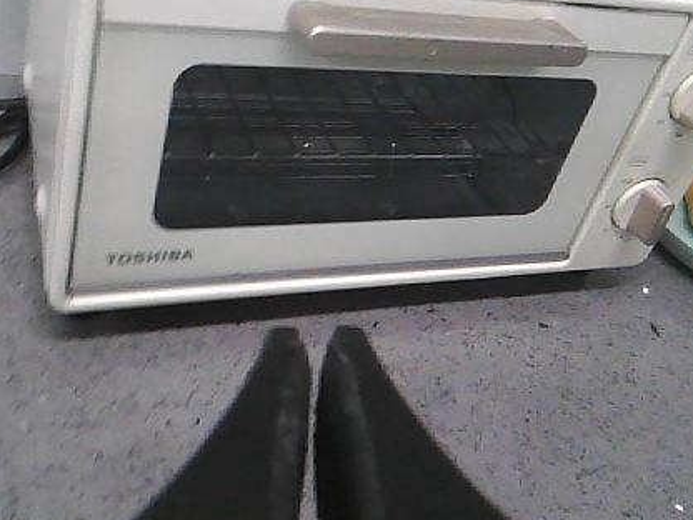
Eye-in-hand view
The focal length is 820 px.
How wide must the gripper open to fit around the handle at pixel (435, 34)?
I'd estimate 2 cm.
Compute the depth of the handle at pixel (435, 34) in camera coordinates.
Looks like 34 cm.
